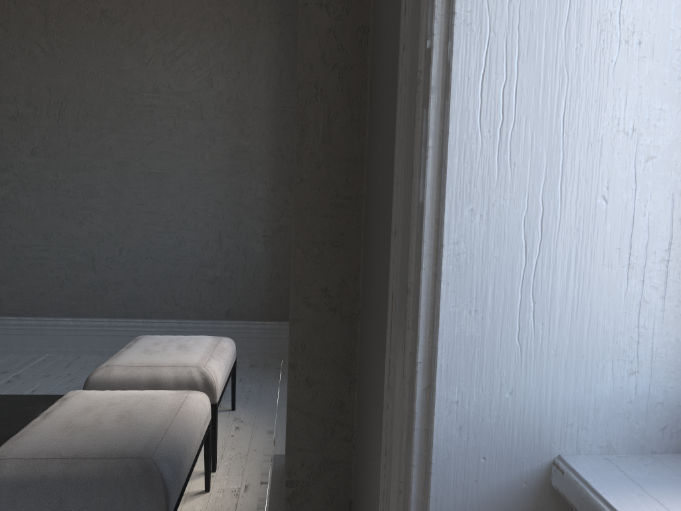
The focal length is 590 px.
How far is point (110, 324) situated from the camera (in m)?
4.50

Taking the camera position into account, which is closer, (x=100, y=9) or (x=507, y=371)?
(x=507, y=371)

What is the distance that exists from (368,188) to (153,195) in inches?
133

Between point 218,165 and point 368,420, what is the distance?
3.50 m

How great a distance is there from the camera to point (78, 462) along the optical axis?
1.69 meters

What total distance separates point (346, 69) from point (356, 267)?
1.77 ft

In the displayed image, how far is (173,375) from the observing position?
264 cm

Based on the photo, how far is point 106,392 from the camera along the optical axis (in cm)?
228

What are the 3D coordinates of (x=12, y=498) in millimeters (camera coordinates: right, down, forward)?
(-965, 663, 1608)

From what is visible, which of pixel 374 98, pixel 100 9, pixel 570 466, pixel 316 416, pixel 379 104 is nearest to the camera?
pixel 570 466

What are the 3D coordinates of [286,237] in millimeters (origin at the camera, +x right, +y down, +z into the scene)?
(-622, -144, 4640)

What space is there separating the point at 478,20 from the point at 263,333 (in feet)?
13.6

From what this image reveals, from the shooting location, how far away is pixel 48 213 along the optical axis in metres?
4.42

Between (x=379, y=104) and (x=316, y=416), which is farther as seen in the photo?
(x=316, y=416)

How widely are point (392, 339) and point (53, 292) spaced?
4.30 meters

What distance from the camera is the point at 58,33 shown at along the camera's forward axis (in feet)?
14.2

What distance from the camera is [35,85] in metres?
4.34

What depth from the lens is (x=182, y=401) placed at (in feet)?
7.30

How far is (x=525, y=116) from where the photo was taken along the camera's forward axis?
733 mm

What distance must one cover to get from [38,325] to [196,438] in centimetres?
301

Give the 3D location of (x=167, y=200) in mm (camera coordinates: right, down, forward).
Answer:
(-1522, -420, 4513)

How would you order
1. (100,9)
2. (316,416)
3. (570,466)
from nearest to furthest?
(570,466)
(316,416)
(100,9)

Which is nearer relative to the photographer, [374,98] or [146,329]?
[374,98]
